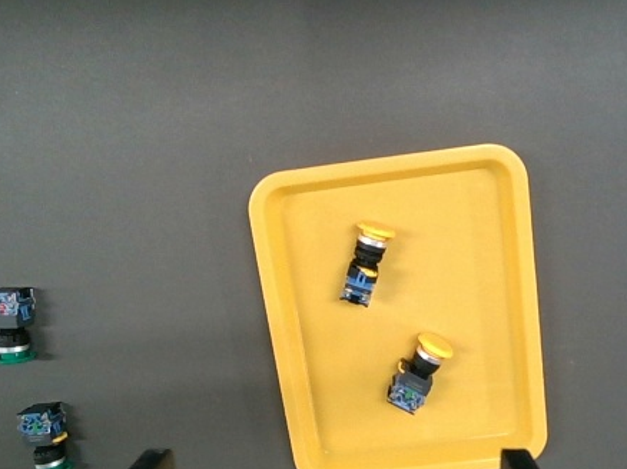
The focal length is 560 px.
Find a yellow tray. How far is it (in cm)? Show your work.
Position in the image: (455, 270)
Opposite edges: (271, 334), (536, 301)
Size in the image = sqrt((536 - 271)**2 + (334 - 301)**2) = 267 px
Physical size ~ 26.2 cm
Distance from the camera = focal length * physical size / size in the image = 560 * 26.2 / 267 = 55.0 cm
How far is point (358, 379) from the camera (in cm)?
58.9
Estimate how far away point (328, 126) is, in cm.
53.8
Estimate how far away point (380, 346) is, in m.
0.580
